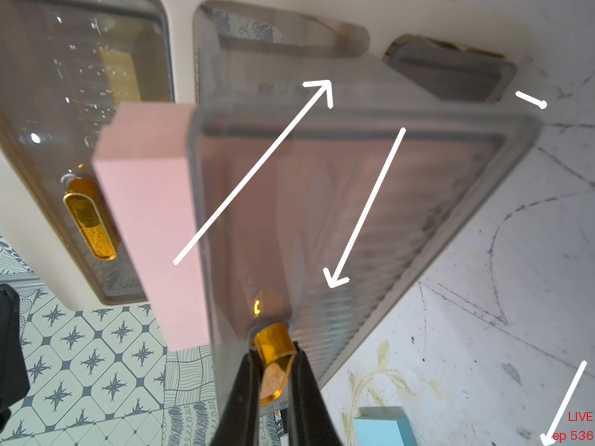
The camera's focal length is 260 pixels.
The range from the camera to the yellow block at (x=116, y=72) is 3.8 inches.
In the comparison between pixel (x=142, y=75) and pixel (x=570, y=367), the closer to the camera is pixel (x=142, y=75).
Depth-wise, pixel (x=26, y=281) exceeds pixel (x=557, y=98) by 18.3 inches.
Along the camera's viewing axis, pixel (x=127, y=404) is 21.4 inches out.
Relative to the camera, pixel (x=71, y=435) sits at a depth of 19.2 inches.
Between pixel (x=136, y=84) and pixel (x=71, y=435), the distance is 28.8 inches.
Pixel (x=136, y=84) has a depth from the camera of 4.0 inches.
